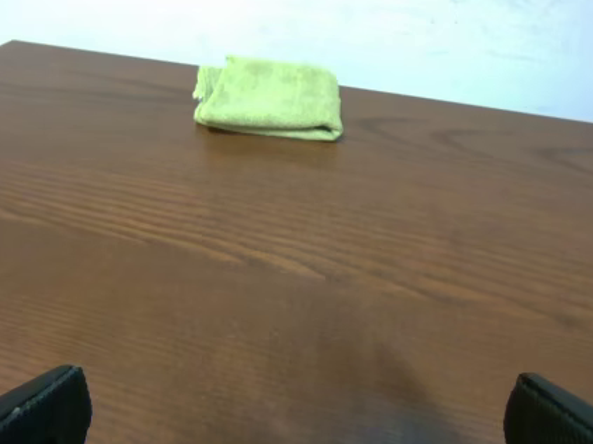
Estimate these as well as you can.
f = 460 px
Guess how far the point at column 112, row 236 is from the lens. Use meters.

Its depth is about 0.35 m.

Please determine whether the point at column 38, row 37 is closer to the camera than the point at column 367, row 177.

no

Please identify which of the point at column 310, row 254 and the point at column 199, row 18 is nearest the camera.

The point at column 310, row 254 sits closer.

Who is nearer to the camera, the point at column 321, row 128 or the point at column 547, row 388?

The point at column 547, row 388 sits closer.

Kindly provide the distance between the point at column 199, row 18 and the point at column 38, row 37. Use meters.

Straight line: 0.27 m.

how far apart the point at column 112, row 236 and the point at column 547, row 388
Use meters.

I get 0.32 m.

